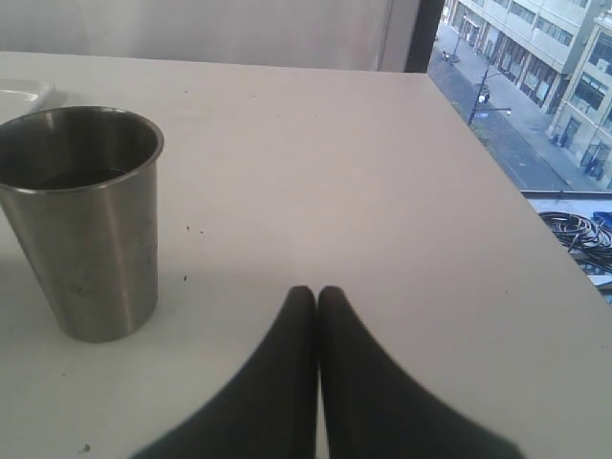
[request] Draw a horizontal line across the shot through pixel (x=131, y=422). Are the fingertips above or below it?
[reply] In the shot, the fingertips are above pixel (x=131, y=422).
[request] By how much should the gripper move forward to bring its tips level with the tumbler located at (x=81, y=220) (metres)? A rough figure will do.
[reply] The remaining forward travel before the fingers are even with the tumbler located at (x=81, y=220) is 0.12 metres.
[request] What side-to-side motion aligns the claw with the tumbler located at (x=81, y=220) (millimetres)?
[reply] Relative to the jaws, the side-to-side position of the tumbler located at (x=81, y=220) is 111 millimetres to the left.
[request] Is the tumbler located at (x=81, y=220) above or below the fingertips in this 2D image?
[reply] In the 2D image, the tumbler located at (x=81, y=220) is above the fingertips.
